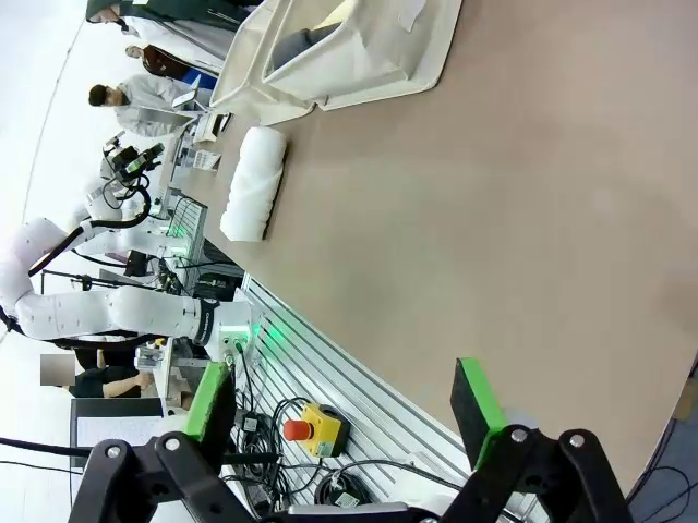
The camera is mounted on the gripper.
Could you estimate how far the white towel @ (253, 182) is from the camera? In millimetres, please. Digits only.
676
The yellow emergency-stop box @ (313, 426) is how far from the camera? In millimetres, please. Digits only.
646
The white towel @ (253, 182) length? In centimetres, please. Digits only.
20.9
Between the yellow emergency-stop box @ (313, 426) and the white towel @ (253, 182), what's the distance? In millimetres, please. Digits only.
440
